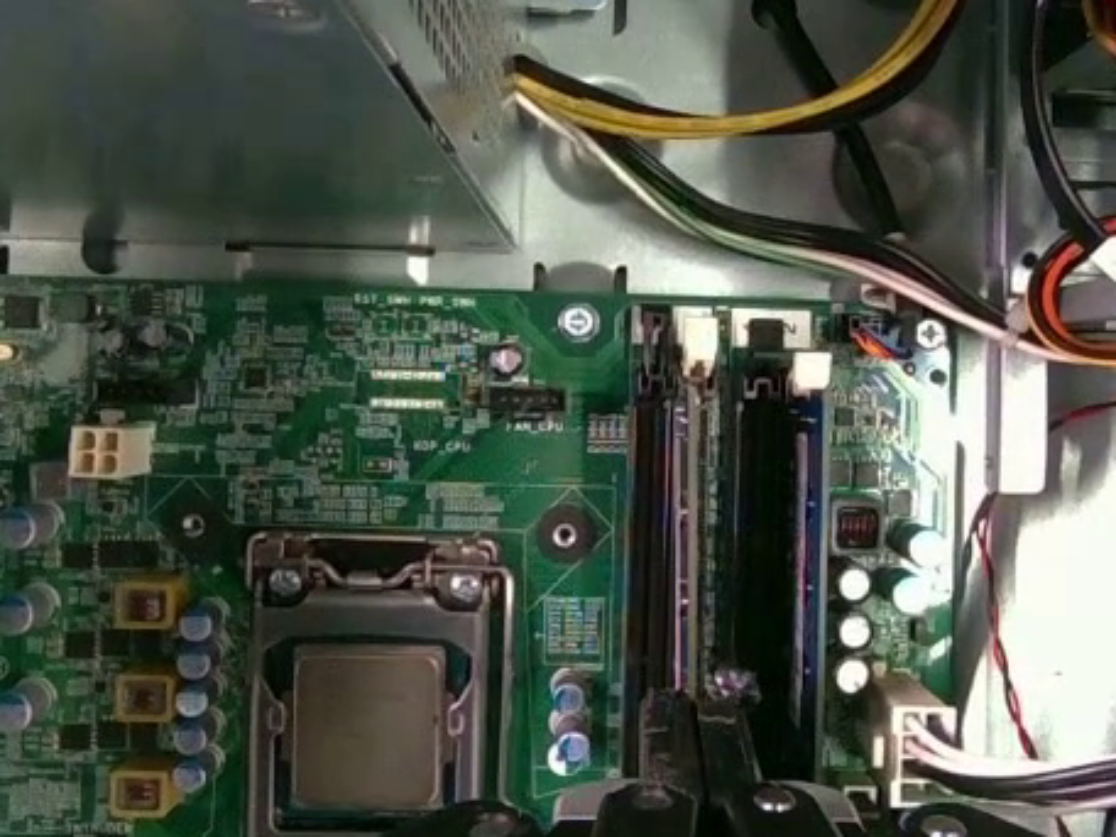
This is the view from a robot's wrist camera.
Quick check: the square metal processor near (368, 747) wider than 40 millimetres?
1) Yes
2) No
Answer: 2
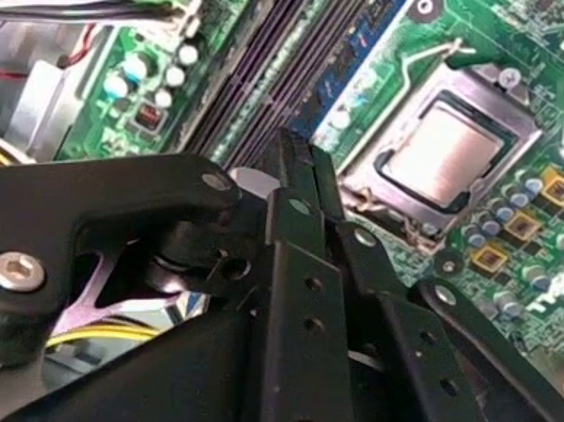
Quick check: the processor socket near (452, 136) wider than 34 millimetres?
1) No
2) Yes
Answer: 2
